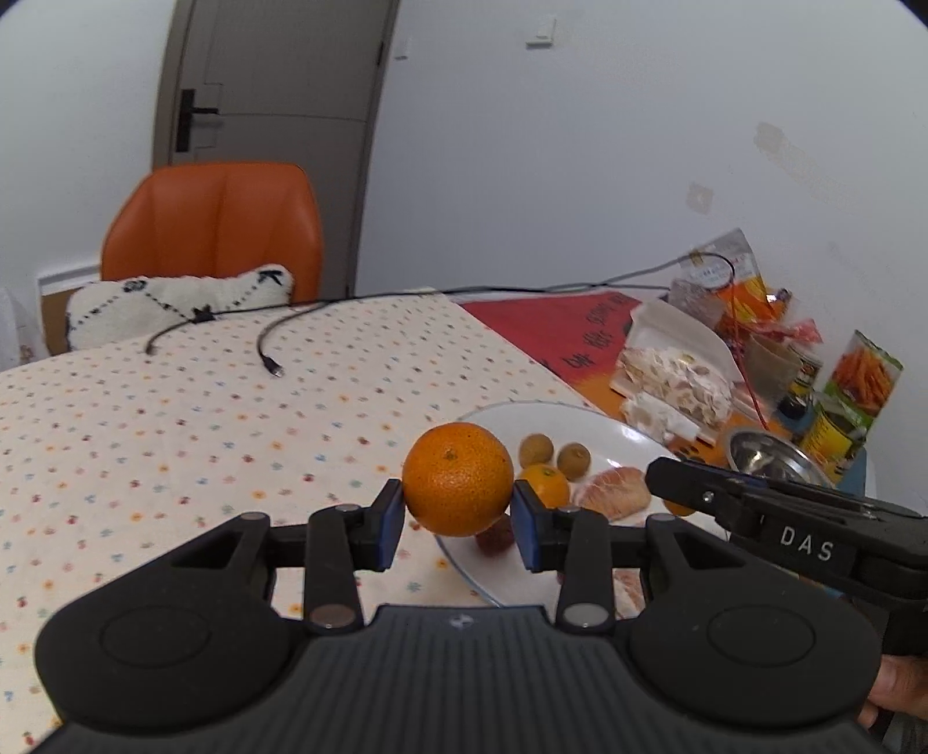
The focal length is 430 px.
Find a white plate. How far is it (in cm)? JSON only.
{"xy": [584, 428], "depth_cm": 33.7}
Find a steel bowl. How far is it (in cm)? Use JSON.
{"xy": [752, 451], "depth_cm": 34.3}
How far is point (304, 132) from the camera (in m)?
1.376
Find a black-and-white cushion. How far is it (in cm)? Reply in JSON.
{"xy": [114, 310], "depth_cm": 57.7}
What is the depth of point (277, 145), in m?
1.339
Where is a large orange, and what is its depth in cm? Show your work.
Position in the image: (456, 470)
Edge pixels: (457, 422), (457, 536)
Size in the image = 536 - 422 = 114 px
True size ≈ 4.0 cm
Depth = focal length × true size / size in the image = 430 × 4.0 / 114 = 15.1 cm
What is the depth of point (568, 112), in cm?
88.2
